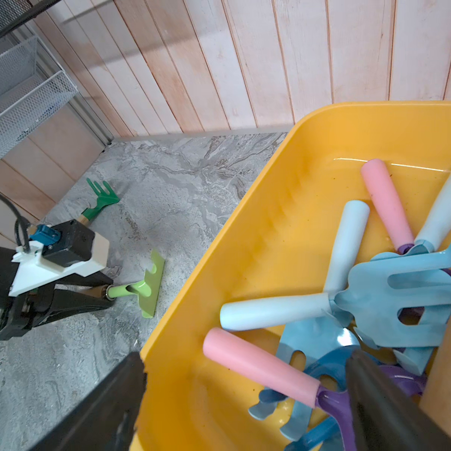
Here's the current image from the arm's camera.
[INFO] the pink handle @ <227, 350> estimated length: 9.9 cm
